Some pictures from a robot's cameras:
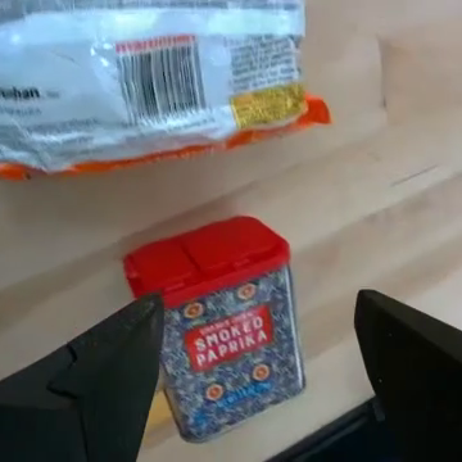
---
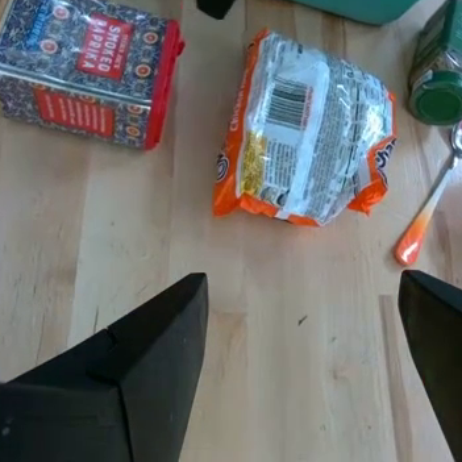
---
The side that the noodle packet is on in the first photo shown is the left.
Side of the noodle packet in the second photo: right.
